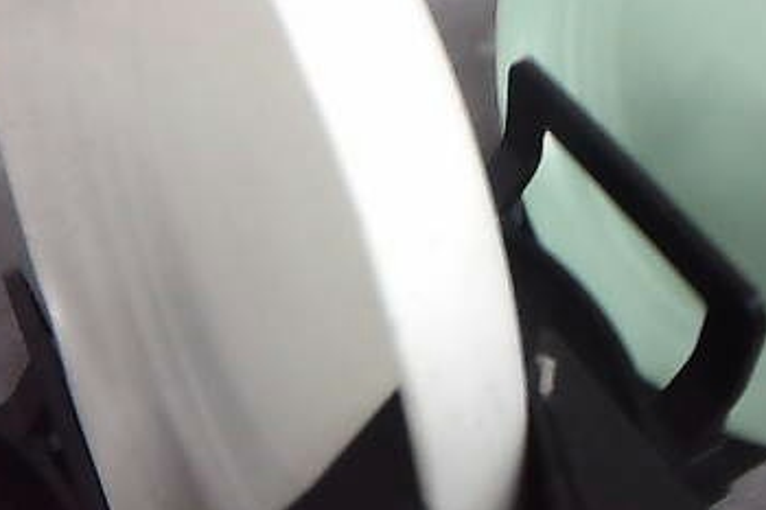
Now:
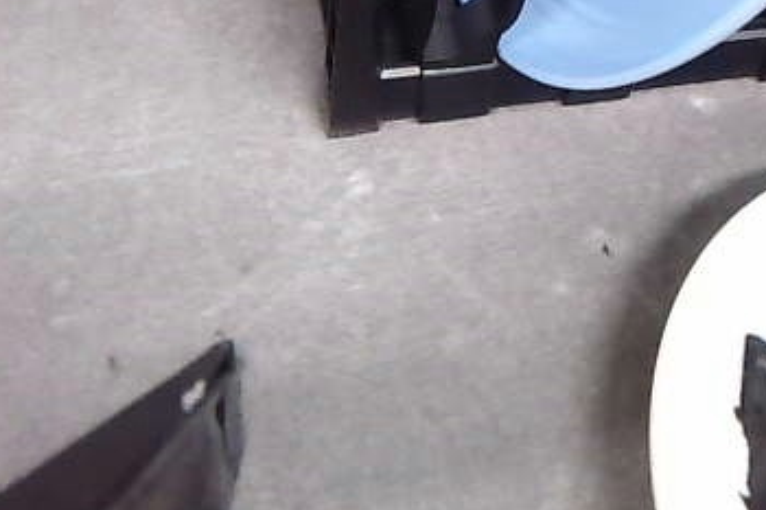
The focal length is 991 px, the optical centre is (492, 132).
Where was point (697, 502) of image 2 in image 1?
out of view
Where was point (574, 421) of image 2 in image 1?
out of view
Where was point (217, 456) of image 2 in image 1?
on the gripper
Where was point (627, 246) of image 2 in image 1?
out of view
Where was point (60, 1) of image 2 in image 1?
out of view
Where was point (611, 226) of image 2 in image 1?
out of view
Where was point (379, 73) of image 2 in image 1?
out of view
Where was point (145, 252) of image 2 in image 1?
out of view
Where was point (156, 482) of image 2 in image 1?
on the gripper
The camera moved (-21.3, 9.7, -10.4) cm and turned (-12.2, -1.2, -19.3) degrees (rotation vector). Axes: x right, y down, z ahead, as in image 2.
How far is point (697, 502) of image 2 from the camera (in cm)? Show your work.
Same point in image 1: out of view, so can't triangulate
Estimated depth ≈ 26.9 cm
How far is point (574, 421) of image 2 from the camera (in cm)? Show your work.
Same point in image 1: out of view, so can't triangulate
Estimated depth ≈ 28.6 cm
